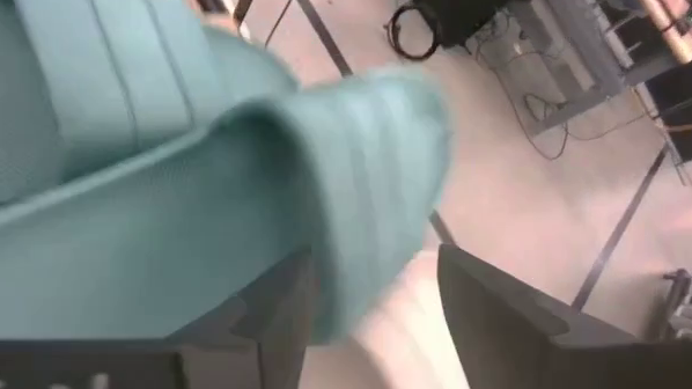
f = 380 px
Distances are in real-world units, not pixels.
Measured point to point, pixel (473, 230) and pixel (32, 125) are 72.3 inches apart.
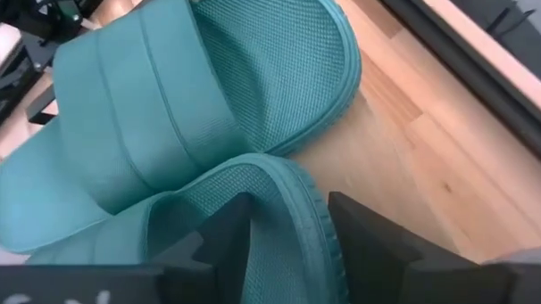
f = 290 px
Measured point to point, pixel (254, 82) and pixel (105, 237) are 3.5 inches apart.
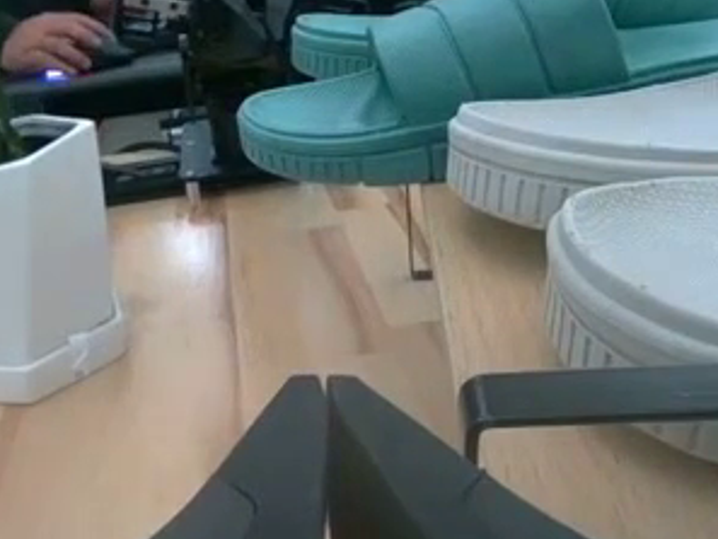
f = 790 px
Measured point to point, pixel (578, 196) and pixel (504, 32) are 4.5 inches apart.
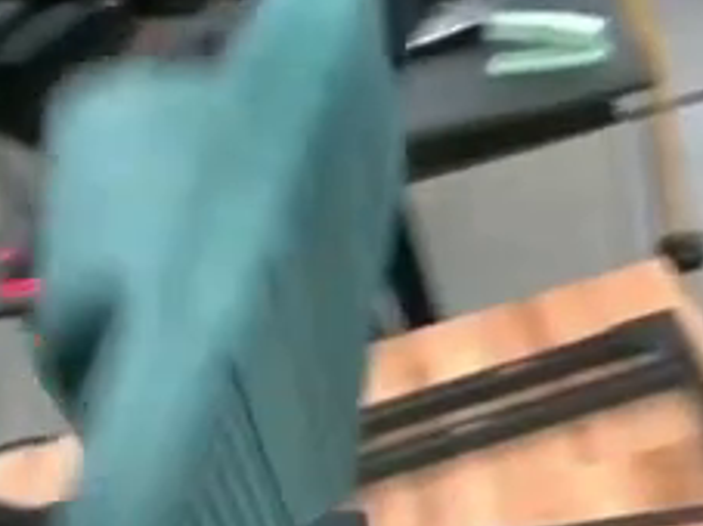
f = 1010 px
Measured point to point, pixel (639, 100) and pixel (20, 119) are 28.3 inches apart.
